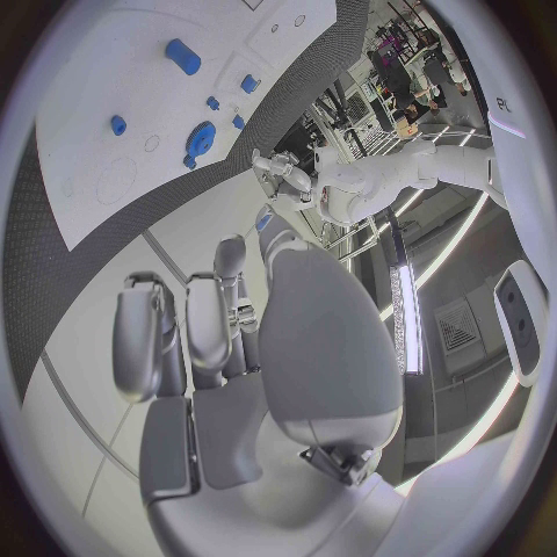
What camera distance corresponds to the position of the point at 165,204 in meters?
0.307

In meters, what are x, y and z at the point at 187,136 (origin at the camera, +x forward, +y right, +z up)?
(0.199, -0.145, 0.194)

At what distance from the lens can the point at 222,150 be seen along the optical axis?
33.8cm

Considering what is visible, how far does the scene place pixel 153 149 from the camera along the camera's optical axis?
15.6 centimetres

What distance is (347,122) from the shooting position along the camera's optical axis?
0.585 meters

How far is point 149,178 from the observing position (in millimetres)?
192

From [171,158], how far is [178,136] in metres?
0.039

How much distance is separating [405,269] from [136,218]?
0.875 meters

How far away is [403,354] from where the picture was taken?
17.05 inches

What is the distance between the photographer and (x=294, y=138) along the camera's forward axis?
1.527 meters

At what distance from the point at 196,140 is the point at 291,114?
0.437 meters

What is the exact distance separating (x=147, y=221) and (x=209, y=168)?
19.6 cm

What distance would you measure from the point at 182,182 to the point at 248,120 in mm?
205

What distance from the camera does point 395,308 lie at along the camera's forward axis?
0.504 m

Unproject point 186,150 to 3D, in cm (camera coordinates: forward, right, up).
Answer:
(22.3, -15.9, 19.0)

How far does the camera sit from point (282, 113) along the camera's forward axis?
404mm

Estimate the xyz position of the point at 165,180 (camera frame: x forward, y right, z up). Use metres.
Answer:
(0.239, -0.209, 0.155)
